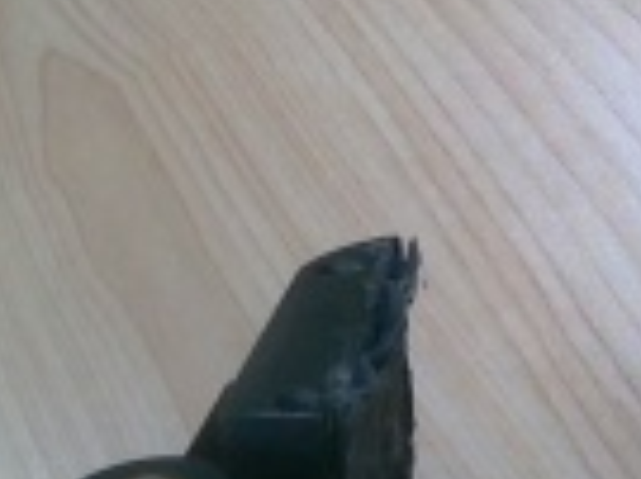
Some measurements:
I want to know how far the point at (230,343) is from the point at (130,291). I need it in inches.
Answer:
1 inch.
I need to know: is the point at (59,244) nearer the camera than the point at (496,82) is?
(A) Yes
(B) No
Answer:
B
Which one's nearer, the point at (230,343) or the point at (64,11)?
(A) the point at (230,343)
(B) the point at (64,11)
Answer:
A
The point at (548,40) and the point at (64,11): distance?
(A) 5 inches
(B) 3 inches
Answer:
A
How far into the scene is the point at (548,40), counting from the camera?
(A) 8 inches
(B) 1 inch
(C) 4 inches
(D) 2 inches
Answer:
A
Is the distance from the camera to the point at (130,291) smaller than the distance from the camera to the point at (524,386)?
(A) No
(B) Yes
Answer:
A
